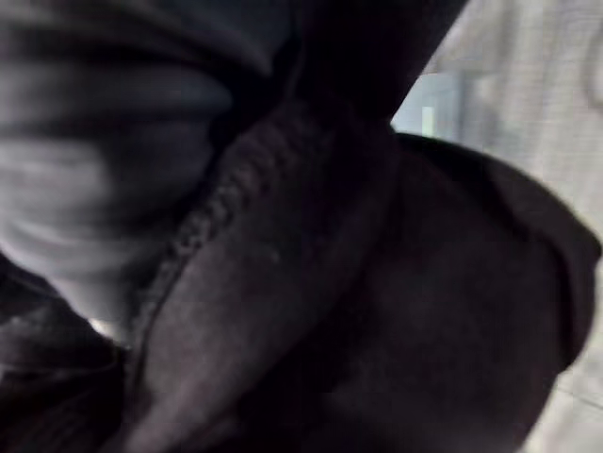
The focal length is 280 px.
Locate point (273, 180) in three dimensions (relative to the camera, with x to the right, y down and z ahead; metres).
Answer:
(-0.004, -0.012, 0.060)

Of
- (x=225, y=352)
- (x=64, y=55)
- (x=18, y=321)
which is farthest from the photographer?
(x=18, y=321)

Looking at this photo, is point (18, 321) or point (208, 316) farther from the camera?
point (18, 321)

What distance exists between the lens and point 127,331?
0.06 m

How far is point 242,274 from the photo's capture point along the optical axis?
0.06 m

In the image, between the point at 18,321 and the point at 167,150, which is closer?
the point at 167,150

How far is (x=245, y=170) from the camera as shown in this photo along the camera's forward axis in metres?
0.06

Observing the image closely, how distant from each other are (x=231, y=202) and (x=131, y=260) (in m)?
0.02

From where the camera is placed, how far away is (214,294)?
56 millimetres

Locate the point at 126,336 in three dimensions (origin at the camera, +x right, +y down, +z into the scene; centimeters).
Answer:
(-3.6, 2.2, 6.2)

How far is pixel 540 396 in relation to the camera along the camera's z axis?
0.351 feet

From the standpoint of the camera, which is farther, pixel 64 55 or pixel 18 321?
pixel 18 321

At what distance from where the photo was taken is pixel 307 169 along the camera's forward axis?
0.208 feet

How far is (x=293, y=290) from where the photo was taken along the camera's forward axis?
6.1cm

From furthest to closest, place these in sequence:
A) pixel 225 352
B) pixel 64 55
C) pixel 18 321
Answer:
pixel 18 321 > pixel 225 352 > pixel 64 55

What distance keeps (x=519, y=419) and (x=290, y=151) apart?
10.7 centimetres

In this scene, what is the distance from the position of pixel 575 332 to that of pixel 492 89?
0.62 meters

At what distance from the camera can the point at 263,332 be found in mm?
57

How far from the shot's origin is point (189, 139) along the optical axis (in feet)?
0.16

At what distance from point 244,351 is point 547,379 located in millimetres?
130

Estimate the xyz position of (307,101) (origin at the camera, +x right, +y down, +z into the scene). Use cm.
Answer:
(0.3, -3.0, 6.4)

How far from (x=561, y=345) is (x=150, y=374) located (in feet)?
0.46

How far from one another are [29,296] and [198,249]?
57 millimetres
